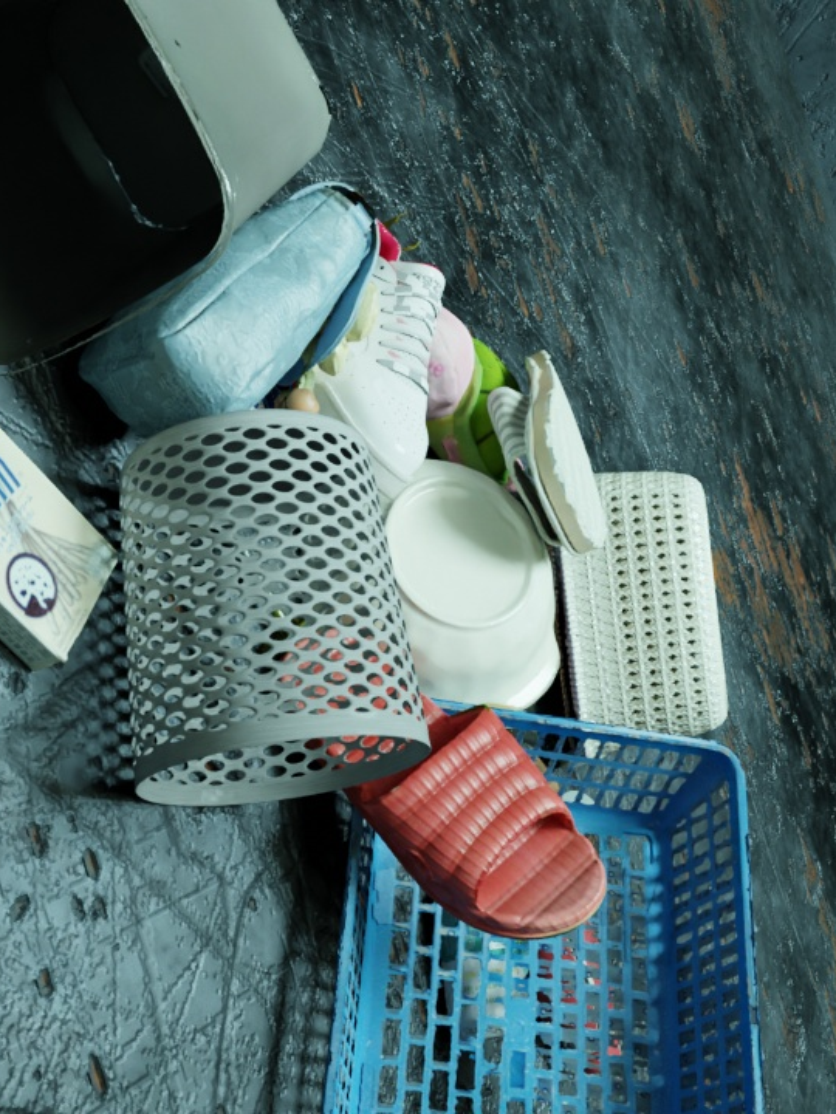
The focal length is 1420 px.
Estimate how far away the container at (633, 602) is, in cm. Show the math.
Opposite edges: (631, 472), (655, 732)
True size parallel to the image plane: about 21.4 cm
Apparent size = sqrt((655 - 631)^2 + (732 - 472)^2) = 261 px
Distance = focal length * true size / apparent size = 1420 * 21.4 / 261 = 116.4 cm
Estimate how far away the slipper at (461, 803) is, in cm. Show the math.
Opposite edges: (422, 699), (598, 908)
True size parallel to the image plane: about 16.4 cm
Apparent size = sqrt((598 - 422)^2 + (908 - 699)^2) = 273 px
Distance = focal length * true size / apparent size = 1420 * 16.4 / 273 = 85.3 cm
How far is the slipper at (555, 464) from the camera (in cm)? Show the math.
Opposite edges: (526, 359), (593, 550)
True size parallel to the image plane: about 14.7 cm
Apparent size = sqrt((593 - 526)^2 + (550 - 359)^2) = 202 px
Distance = focal length * true size / apparent size = 1420 * 14.7 / 202 = 103.3 cm
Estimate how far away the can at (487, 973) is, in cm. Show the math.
Opposite edges: (457, 919), (457, 1043)
True size parallel to the image plane: about 8.4 cm
Apparent size = 1043 - 919 = 124 px
Distance = focal length * true size / apparent size = 1420 * 8.4 / 124 = 96.2 cm
